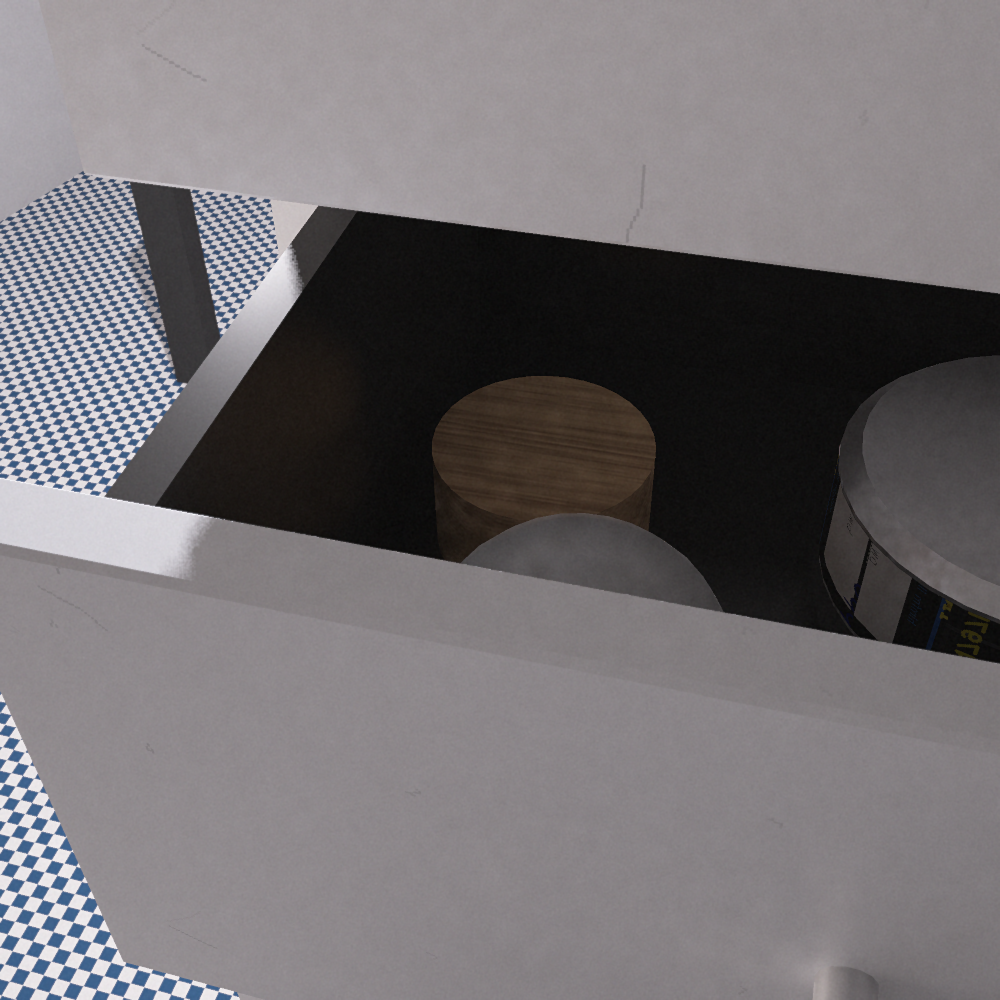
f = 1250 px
Give me the depth of the cylinder at column 538, row 459. Measure in centimeters. No need to be exact. Leave out the unit.
Answer:
27
If I drew a straight line from the point at column 442, row 39 to the cylinder at column 538, row 459, how long would it be? Measure in centimeters. No need to be exact. Leave out the unit.
Answer:
14
Estimate how far from the lens the point at column 442, row 39 is. Measure in centimeters. No need to be exact. Leave out the unit.
Answer:
14
What's nearer the camera in this picture, the point at column 243, row 184 or the point at column 621, row 280?
Answer:
point at column 243, row 184
Compute the norm of the vector from the point at column 127, row 982 to the point at column 243, row 184. Measure in centimeters. No need to be exact. Leave out the unit.
Answer:
161
What's the camera-distance offset of the point at column 925, row 571 beyond the point at column 231, row 140? Measure in centimeters. No need to be exact. Leave out the unit.
Answer:
8
distance from camera to the point at column 127, row 982? Measure in centimeters. No need to be exact. Leave out the unit.
Answer:
157
